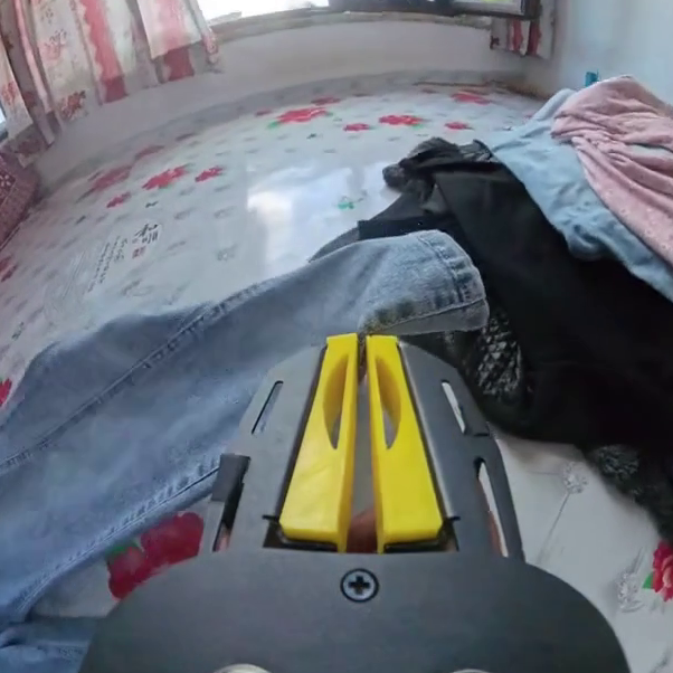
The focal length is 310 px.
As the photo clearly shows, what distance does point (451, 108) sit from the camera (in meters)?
1.047

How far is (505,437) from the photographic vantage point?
0.984 feet

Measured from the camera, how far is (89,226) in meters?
0.783

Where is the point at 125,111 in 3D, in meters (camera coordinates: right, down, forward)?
(-1.081, -1.143, 1.150)

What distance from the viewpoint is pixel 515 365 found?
322mm

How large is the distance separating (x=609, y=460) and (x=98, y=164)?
2126 mm

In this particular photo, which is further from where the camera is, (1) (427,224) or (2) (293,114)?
(2) (293,114)

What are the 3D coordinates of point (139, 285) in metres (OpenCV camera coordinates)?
(-0.388, -0.101, 0.547)

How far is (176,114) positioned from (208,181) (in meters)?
0.942

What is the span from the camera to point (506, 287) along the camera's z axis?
13.78 inches

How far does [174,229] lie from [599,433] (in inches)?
33.22

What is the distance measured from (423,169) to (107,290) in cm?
68.7

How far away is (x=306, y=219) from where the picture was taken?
592 mm

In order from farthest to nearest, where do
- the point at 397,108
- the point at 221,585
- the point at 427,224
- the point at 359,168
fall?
the point at 397,108 → the point at 359,168 → the point at 427,224 → the point at 221,585

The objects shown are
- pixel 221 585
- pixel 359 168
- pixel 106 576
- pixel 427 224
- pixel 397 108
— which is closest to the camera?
pixel 221 585

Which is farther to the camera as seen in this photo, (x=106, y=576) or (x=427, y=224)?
(x=427, y=224)

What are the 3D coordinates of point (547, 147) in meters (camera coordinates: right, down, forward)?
(0.343, -0.315, 0.391)

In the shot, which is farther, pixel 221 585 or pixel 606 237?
pixel 606 237

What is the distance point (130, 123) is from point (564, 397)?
197.1 centimetres

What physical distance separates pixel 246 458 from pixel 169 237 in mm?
710

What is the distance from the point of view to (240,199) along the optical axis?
2.247ft

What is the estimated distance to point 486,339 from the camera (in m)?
0.359

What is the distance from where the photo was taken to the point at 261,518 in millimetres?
61
